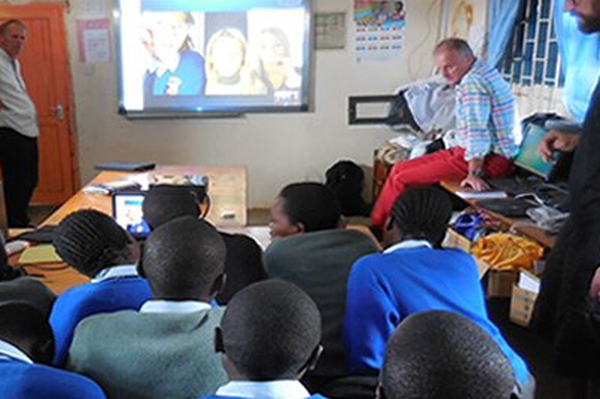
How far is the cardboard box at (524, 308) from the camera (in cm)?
256.6
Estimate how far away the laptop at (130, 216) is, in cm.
236.9
